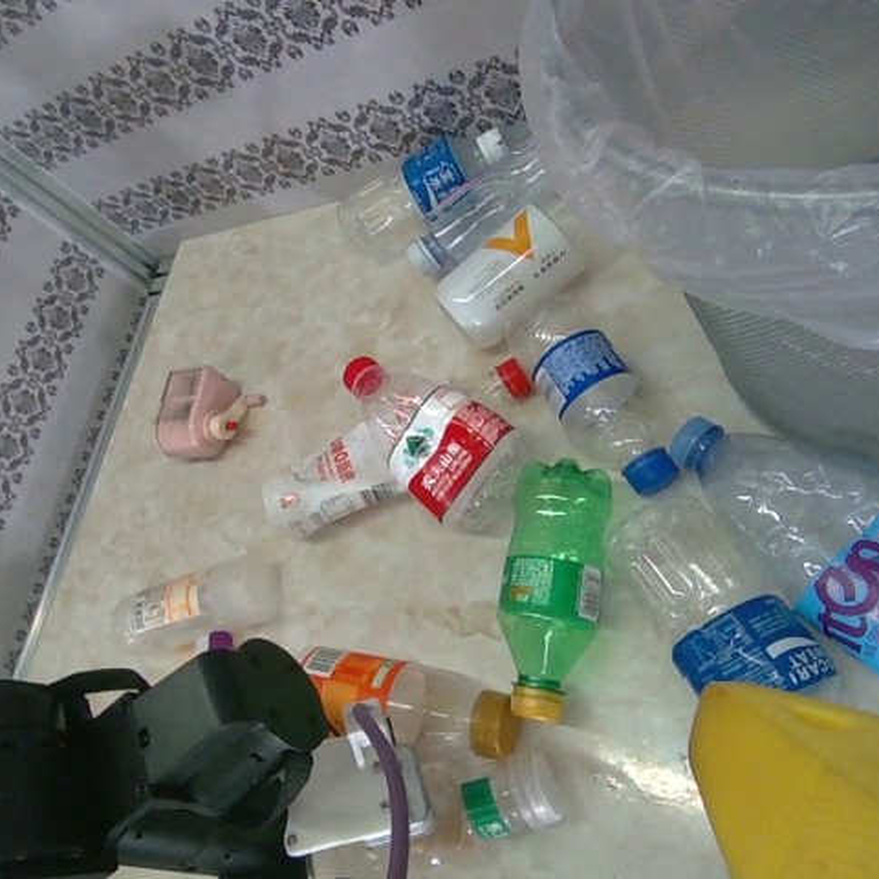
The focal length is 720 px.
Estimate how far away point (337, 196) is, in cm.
78.8
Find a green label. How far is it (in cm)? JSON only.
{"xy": [484, 813], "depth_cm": 41.4}
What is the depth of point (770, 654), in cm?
35.0
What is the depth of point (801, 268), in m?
0.215
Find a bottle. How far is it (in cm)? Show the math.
Pixel: (552, 575)
Endpoints: (534, 717), (568, 460)
Span in the image = sqrt((568 - 534)^2 + (717 - 460)^2) = 259 px
Physical span ≈ 16.0 cm
Distance from the camera = focal length * physical span / span in the image = 720 * 16.0 / 259 = 44.5 cm
